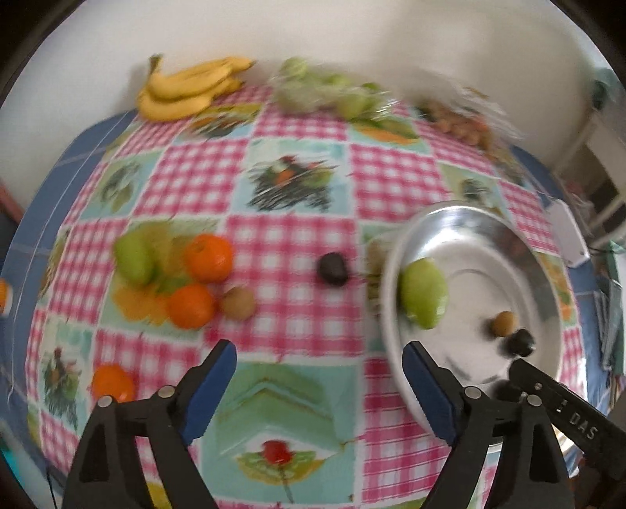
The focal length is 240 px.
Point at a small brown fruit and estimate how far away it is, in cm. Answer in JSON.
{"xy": [238, 304], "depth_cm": 15.8}
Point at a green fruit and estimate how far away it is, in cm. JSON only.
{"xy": [422, 281], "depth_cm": 16.2}
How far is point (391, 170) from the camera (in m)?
0.254
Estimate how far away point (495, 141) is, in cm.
31.2
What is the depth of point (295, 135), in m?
0.265
